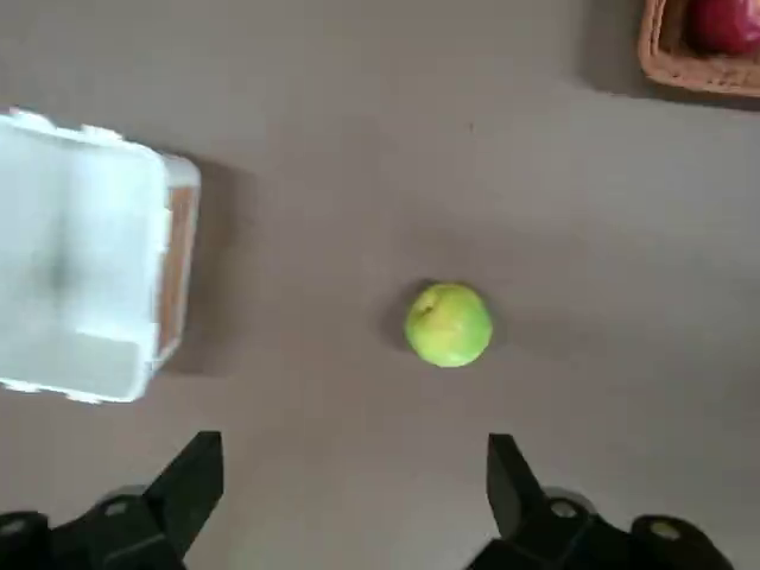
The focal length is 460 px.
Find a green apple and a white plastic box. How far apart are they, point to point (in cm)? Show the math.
Green apple: pixel (448, 324), depth ≈ 42.9 cm
White plastic box: pixel (70, 257), depth ≈ 45.5 cm
Offset in the image plane ≈ 37.7 cm
Depth offset = 45.5 - 42.9 = 2.6 cm
Straight-line distance = √(offset in the image plane² + depth offset²) = √(37.7² + 2.6²) = 37.8 cm
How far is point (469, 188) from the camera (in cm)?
45.1
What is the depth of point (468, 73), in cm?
42.4
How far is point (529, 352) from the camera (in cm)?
49.9
